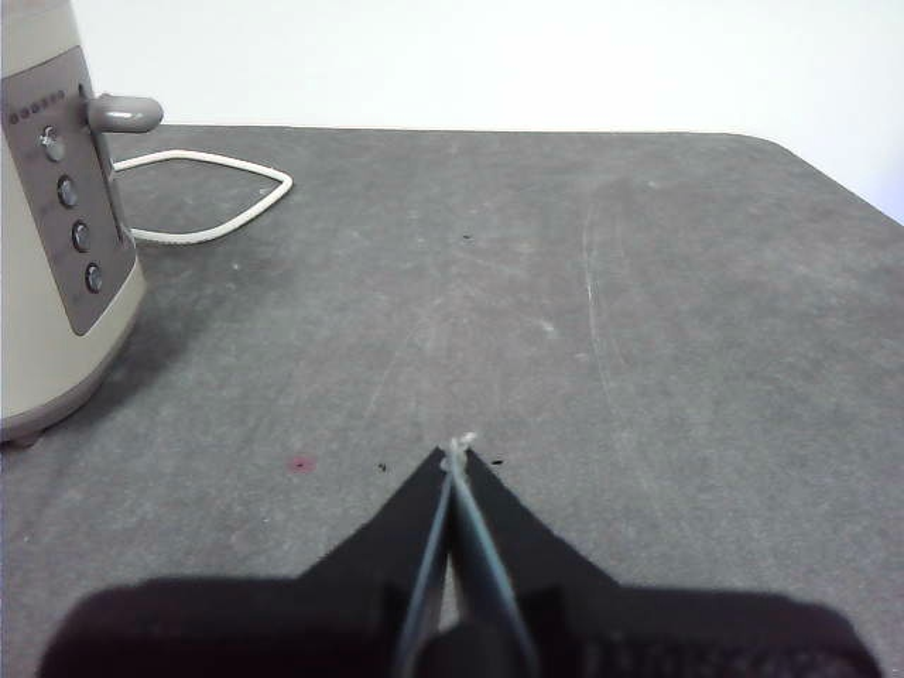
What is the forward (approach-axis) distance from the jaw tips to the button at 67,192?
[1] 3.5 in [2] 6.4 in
2
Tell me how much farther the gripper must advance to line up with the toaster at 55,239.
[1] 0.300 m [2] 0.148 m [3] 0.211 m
2
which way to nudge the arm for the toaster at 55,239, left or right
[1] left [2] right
1
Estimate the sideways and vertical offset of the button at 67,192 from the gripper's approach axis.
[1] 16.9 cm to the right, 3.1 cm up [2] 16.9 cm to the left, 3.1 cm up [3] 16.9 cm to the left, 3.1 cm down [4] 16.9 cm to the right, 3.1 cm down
2
